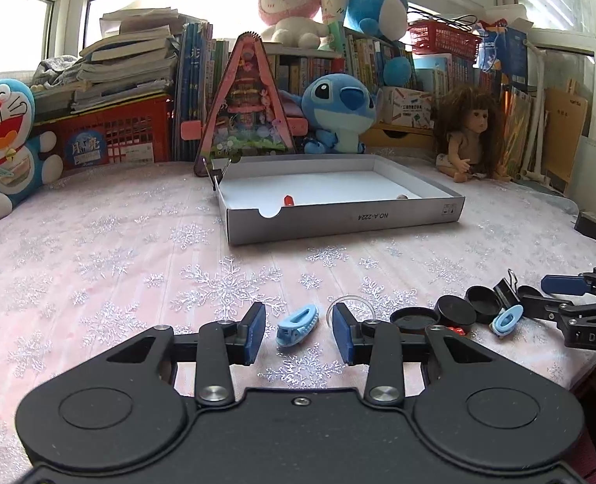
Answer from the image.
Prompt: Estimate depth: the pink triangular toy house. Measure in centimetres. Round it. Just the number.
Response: 46

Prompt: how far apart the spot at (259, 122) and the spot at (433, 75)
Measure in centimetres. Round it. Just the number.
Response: 49

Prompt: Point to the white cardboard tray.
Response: (342, 219)

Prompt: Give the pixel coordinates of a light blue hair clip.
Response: (298, 328)

